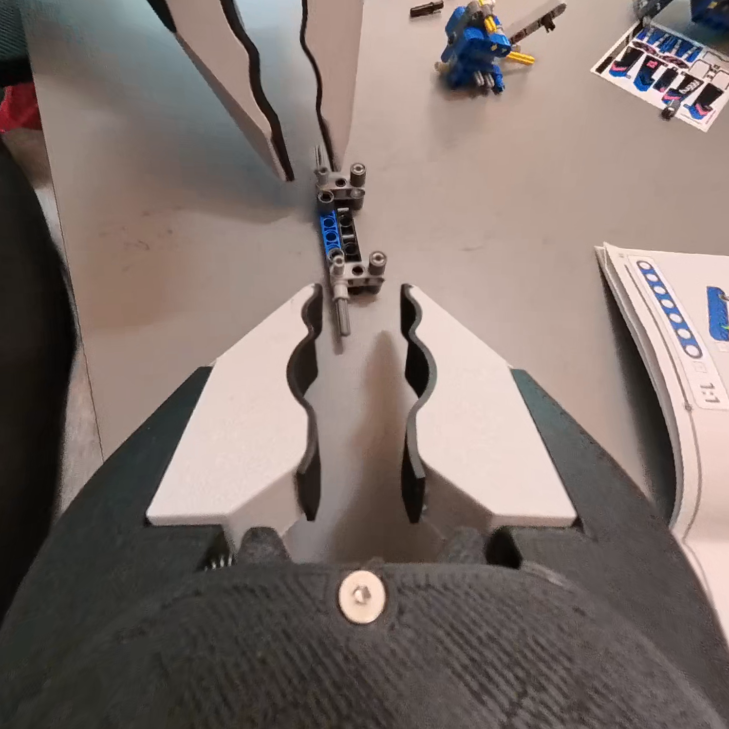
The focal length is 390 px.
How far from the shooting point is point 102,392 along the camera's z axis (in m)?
0.157

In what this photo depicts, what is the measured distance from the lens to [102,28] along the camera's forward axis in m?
0.219

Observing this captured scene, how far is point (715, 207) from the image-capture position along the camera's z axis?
0.207m

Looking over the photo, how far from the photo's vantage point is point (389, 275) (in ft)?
0.596

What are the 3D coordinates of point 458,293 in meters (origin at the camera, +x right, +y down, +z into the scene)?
(0.044, -0.034, 0.181)

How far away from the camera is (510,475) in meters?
0.072

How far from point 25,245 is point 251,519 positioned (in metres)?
0.213

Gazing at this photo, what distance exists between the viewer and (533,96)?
226mm

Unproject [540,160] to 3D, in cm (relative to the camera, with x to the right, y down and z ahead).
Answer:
(9.9, -11.6, 21.0)

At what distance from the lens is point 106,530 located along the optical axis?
6.3 cm

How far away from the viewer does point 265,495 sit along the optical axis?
6.9cm

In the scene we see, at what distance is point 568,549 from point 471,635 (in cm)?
2.2

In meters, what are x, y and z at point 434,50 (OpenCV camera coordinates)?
(0.045, -0.204, 0.233)

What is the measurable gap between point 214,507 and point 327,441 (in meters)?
0.092

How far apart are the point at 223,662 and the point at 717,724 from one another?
5.4cm

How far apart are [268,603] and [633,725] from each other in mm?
41

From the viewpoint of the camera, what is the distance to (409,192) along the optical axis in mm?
197

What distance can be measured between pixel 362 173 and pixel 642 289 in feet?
0.451
